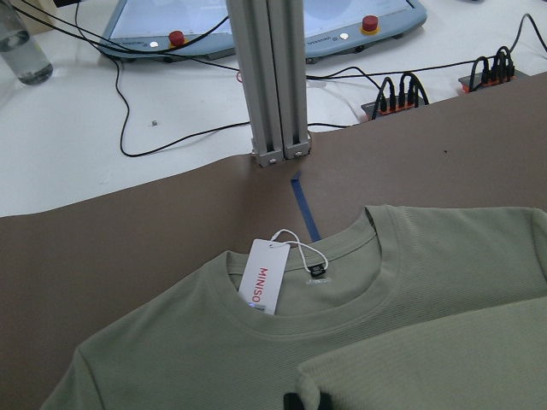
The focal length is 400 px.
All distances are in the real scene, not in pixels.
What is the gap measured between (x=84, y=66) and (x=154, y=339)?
650 millimetres

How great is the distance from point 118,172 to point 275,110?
0.344 meters

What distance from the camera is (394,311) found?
14.89 inches

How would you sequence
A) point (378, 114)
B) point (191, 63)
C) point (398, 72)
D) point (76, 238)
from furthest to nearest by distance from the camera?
point (191, 63) > point (398, 72) > point (378, 114) > point (76, 238)

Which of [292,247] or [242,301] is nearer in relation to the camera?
[242,301]

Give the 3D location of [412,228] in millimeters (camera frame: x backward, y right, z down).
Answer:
(-423, 147, 27)

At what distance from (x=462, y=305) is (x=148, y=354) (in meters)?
0.303

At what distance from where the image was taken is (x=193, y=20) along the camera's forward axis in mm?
811

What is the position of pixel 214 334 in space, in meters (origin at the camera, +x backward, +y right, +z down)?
(-0.381, -0.058, 0.126)

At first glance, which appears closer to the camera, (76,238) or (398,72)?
(76,238)

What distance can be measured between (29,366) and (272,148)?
0.335 meters

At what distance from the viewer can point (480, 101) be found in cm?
51.6

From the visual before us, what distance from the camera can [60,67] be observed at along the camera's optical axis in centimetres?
81.0

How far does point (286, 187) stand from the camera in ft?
1.536

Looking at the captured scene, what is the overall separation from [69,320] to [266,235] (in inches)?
8.64

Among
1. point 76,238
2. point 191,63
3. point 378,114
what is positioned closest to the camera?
point 76,238

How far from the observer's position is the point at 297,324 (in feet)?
1.245

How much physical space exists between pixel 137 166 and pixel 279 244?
0.336 meters

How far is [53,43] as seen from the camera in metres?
0.861

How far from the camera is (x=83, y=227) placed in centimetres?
46.2

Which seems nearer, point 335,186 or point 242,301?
point 242,301

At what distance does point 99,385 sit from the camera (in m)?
0.365

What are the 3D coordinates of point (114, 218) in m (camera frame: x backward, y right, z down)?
(-0.466, -0.188, 0.017)
